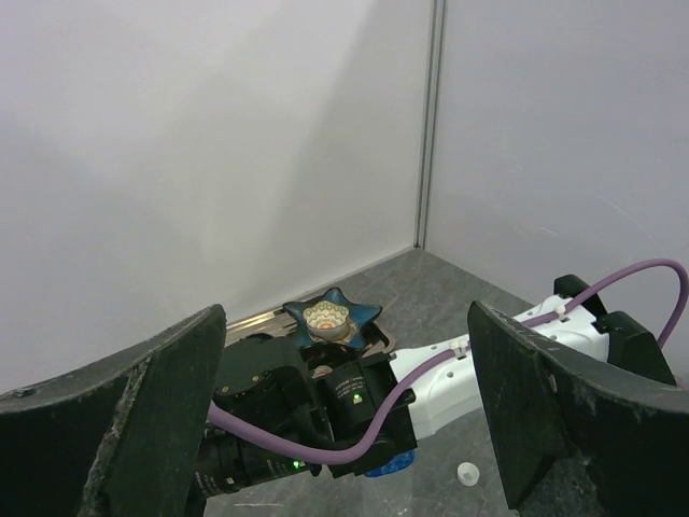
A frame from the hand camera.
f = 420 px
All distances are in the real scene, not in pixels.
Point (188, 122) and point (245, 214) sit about 215 mm from each other.
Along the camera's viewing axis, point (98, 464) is 75 mm out.
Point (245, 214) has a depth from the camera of 879 mm.
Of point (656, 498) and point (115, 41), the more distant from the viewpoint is point (115, 41).
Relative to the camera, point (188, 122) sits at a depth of 736 mm.
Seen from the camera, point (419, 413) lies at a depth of 336 mm.
